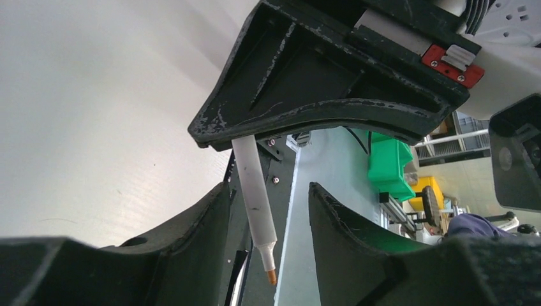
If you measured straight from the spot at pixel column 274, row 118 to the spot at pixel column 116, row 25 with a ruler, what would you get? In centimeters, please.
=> 21.4
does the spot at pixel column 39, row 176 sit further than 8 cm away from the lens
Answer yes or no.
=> yes
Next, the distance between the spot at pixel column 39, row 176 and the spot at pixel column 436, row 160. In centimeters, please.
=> 389.5
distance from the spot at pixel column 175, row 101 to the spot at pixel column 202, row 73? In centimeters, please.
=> 5.8
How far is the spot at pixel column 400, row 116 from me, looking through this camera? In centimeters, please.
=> 11.2
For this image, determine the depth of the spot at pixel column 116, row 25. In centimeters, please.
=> 25.3
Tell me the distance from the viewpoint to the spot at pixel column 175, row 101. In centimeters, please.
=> 28.9
